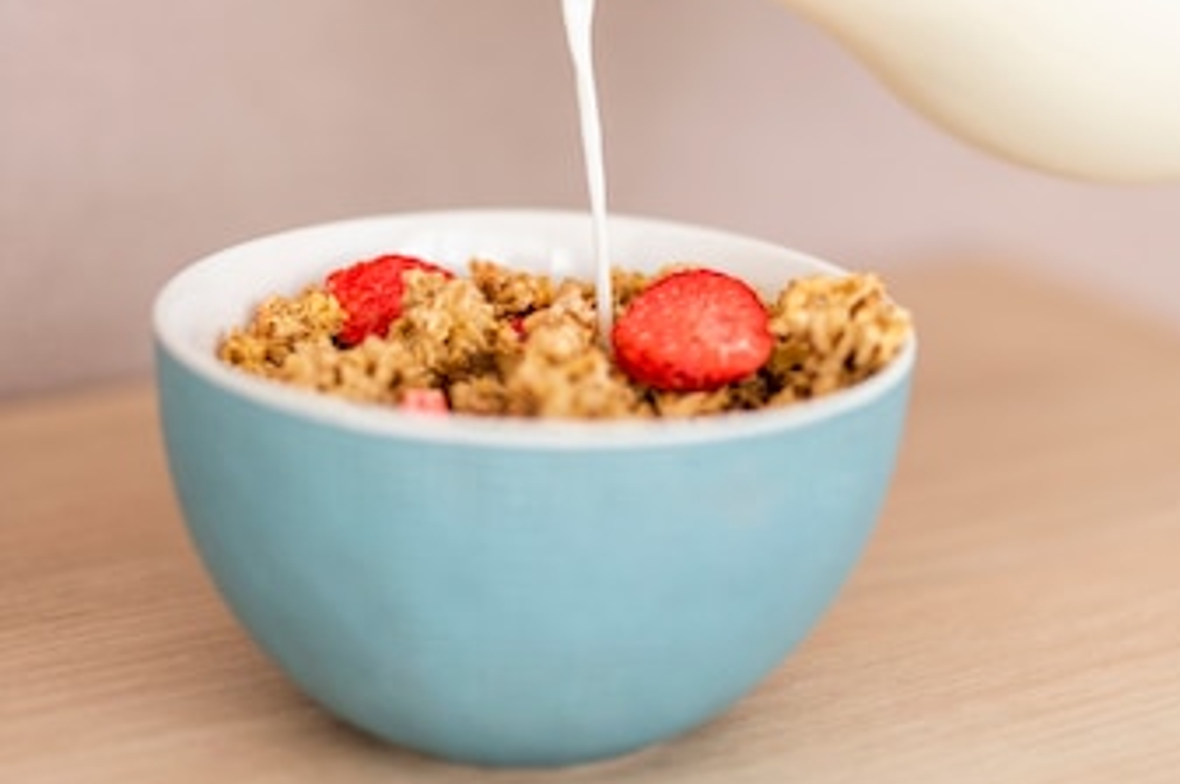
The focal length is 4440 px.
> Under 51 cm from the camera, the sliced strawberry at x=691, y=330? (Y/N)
N.
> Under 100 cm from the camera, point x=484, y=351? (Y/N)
Y.
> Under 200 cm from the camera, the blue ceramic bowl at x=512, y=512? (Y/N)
Y.
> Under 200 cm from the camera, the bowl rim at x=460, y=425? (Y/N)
Y.
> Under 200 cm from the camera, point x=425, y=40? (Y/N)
Y.
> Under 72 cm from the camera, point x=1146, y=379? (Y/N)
N.
